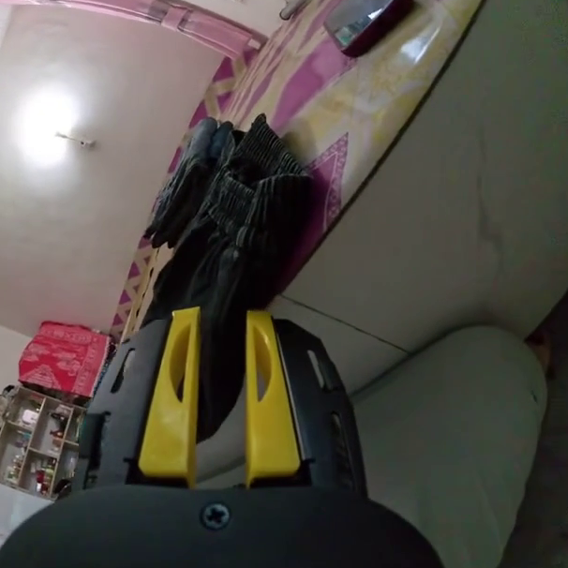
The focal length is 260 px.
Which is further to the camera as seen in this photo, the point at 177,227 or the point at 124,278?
the point at 124,278

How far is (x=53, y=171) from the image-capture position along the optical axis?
173.2 centimetres

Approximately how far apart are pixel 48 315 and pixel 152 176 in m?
2.444

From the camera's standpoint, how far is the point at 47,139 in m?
1.542

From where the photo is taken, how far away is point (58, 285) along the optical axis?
7.965 ft

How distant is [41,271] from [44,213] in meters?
0.790

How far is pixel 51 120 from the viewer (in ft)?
4.797

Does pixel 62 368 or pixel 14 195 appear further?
pixel 62 368

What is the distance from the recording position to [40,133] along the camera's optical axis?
148.3 centimetres

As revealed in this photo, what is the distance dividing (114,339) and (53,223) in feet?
5.622

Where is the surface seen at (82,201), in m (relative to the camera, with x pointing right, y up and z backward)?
(-1.871, 0.858, -1.999)

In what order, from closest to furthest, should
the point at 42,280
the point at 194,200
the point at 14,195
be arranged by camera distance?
the point at 194,200
the point at 14,195
the point at 42,280

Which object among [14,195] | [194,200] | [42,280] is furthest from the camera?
[42,280]

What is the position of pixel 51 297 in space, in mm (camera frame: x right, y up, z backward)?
(-2880, -105, -2482)

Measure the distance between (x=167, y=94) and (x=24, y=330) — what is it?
3702 mm

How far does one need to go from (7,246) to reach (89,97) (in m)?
1.969

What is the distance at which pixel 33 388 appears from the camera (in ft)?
7.007

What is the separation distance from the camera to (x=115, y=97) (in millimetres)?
1579

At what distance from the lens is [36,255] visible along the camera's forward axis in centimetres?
212.4

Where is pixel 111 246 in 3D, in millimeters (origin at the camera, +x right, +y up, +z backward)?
(-1770, 436, -2370)

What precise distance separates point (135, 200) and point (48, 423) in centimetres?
294.0

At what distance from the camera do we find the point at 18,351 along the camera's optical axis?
238.2cm
